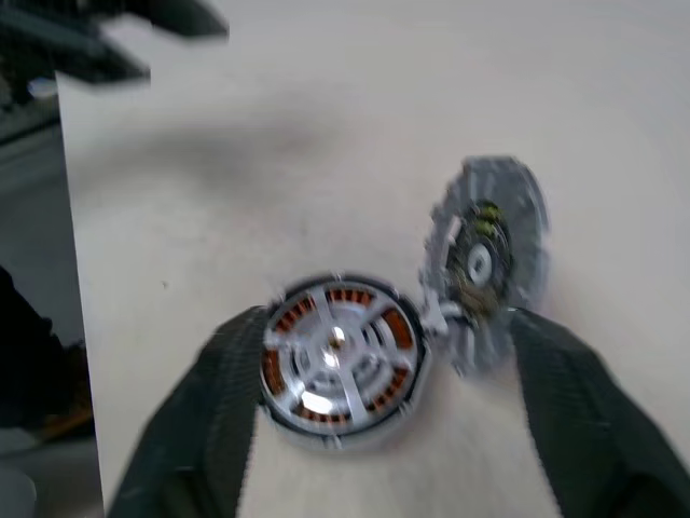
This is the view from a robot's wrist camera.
i need the depth for the surface at column 496, row 226
In centimeters, please.
Answer:
~16.4 cm
Determine whether the surface at column 518, row 239 or the surface at column 230, row 190 is closer to the camera.
Answer:
the surface at column 518, row 239
How far away from the viewer does the surface at column 611, row 414 sit, in centimeters?
Answer:
~6.8 cm
